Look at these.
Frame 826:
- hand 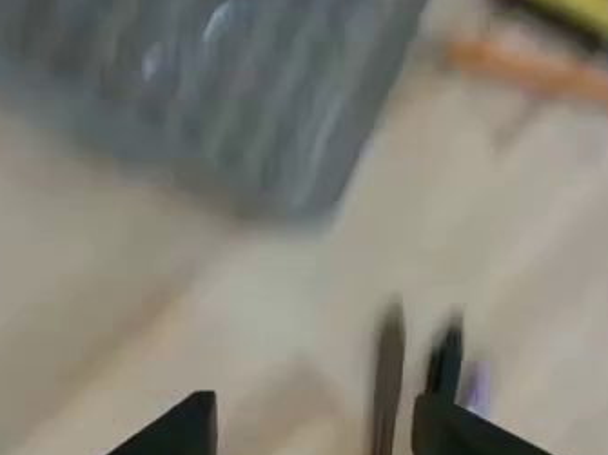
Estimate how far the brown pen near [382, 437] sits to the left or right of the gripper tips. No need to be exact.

0.04 m to the right

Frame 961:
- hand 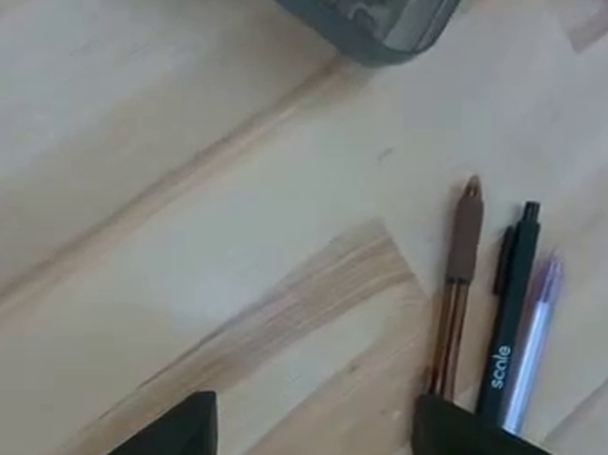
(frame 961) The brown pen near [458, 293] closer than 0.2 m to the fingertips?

yes

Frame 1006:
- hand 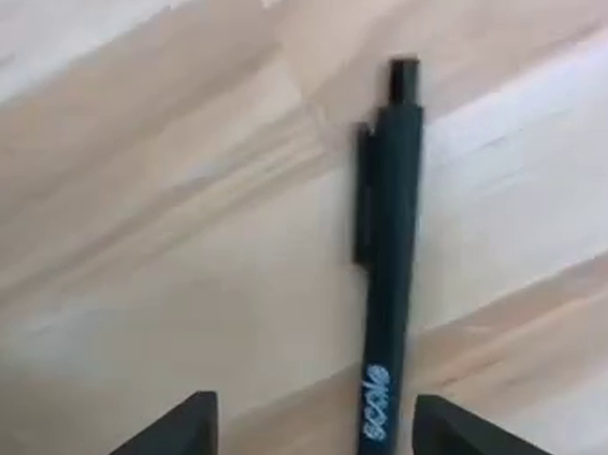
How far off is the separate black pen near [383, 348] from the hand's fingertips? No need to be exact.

0.03 m

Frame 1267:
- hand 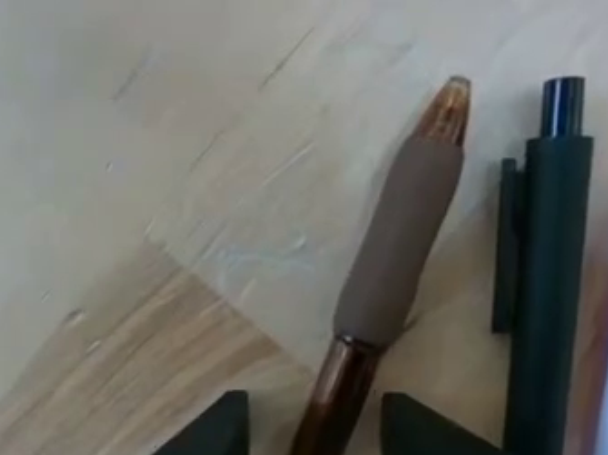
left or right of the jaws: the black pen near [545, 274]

right

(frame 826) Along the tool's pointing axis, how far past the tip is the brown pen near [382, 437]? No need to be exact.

0.13 m

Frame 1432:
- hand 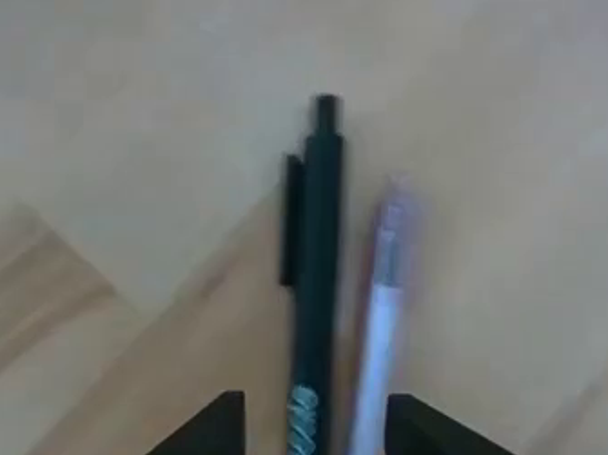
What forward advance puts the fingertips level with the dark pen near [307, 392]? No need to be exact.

0.02 m

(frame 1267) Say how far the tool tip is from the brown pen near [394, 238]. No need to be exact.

0.04 m

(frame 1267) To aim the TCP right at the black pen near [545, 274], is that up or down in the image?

up

